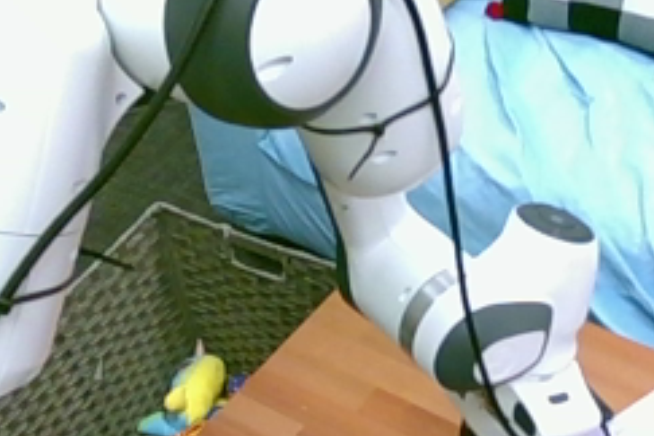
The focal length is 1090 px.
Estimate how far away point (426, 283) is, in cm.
86.2
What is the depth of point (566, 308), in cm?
89.9
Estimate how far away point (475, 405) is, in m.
1.051
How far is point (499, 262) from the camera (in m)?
0.861
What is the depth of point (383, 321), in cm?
88.9
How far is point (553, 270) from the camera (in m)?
0.869
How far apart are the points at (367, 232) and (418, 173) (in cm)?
19.5
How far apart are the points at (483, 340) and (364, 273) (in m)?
0.122
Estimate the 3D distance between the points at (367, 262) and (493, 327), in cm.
12.4
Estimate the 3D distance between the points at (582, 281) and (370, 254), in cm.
17.5
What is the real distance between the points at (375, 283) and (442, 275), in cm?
6.0
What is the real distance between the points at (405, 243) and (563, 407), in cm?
19.7
